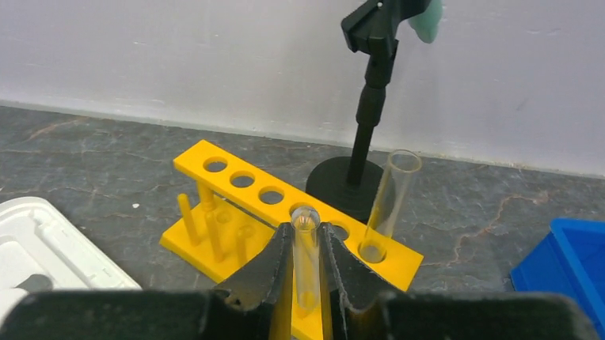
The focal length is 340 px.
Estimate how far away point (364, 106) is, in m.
0.323
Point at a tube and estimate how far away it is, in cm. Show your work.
Pixel: (404, 161)
Endpoints: (375, 201), (400, 211)
Size in pixels = √((400 - 375)² + (211 - 201)²) = 27 px
Actual size ≈ 1.7 cm
Depth = focal length · actual size / size in pixels = 340 · 1.7 / 27 = 21.4 cm
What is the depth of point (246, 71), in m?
0.457
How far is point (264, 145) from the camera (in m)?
0.474
